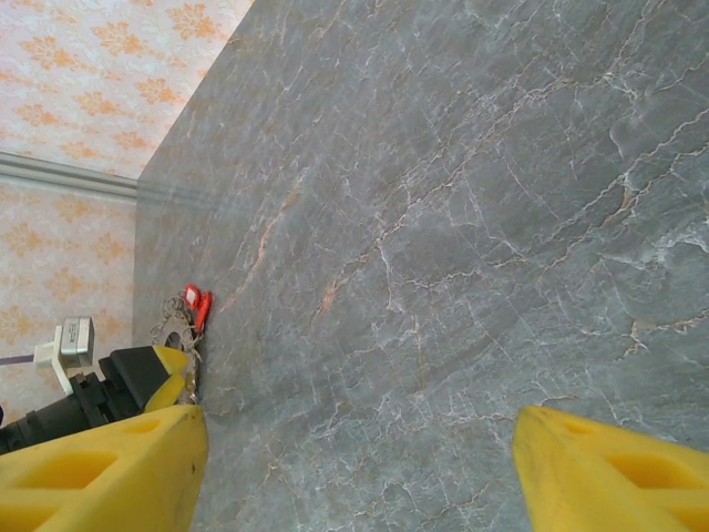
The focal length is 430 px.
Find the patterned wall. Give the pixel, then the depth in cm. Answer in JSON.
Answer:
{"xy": [111, 68], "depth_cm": 55.3}

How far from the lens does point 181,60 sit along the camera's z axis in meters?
0.55

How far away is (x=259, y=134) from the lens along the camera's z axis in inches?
16.37

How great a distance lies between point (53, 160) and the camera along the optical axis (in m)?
0.74

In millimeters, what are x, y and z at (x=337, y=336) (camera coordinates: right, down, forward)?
(-15, 50, 295)

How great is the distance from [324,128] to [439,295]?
172 mm

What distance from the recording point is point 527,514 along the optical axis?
0.18 meters

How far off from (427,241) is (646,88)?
119mm

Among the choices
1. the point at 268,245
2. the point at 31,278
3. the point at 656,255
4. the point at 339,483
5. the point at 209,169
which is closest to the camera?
the point at 656,255

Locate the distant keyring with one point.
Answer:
[177,327]

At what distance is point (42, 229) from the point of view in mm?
728

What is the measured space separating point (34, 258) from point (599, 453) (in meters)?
0.86

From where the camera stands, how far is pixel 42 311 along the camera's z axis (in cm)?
69.5

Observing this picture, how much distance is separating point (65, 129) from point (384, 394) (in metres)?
0.68

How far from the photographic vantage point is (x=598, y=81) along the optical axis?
7.02 inches

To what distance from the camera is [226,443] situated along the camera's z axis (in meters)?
0.41

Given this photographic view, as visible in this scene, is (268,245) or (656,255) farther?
(268,245)

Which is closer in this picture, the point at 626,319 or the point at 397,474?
the point at 626,319

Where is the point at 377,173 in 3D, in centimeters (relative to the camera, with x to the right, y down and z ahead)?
(1.2, -5.7, 27.9)
